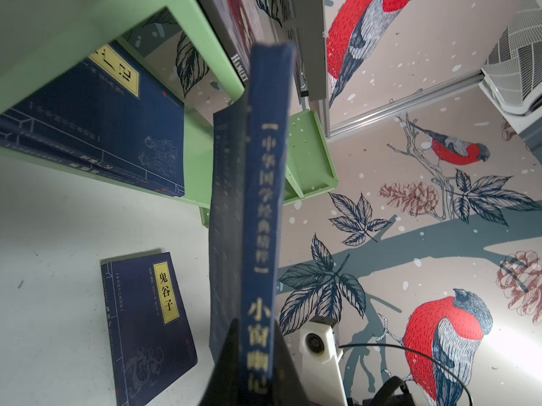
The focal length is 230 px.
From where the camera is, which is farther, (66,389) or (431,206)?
(431,206)

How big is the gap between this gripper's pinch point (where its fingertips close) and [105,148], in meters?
0.183

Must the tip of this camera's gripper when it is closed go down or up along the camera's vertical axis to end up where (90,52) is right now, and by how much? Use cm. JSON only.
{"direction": "up", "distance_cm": 11.1}

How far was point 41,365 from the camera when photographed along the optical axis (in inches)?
8.37

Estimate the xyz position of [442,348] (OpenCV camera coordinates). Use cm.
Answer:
(48.2, 38.5, 70.2)

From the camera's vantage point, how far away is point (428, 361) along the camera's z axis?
70.4cm

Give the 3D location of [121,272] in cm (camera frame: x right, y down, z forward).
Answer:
(-21.9, 9.4, 31.8)

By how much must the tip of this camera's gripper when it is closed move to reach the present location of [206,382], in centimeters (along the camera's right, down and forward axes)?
(-12.1, 28.2, 35.4)

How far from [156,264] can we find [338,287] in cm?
62.2

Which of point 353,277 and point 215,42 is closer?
point 215,42

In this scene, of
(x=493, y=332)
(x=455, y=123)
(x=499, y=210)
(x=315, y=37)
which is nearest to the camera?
(x=315, y=37)

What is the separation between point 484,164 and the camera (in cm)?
76.9

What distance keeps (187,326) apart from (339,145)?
0.790 metres

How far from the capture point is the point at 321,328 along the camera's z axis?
10.35 inches

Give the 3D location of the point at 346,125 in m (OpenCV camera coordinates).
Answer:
(0.290, -0.285, 0.911)

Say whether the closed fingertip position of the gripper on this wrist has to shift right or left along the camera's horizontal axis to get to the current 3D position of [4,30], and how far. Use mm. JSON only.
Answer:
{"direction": "left", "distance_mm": 113}

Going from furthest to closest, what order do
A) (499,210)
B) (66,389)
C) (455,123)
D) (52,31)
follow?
(455,123)
(499,210)
(66,389)
(52,31)

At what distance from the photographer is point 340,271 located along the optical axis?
81.2 cm

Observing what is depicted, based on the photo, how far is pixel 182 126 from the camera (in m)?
0.302

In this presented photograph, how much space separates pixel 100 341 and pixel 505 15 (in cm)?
112.1

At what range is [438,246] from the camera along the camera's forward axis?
2.462 ft

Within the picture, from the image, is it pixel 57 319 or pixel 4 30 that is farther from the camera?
pixel 57 319

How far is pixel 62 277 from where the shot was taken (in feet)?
0.815

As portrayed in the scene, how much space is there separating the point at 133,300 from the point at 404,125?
3.176 feet

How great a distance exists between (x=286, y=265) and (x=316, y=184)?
1.360ft

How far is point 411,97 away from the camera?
87.0 cm

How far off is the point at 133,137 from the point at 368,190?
2.605 ft
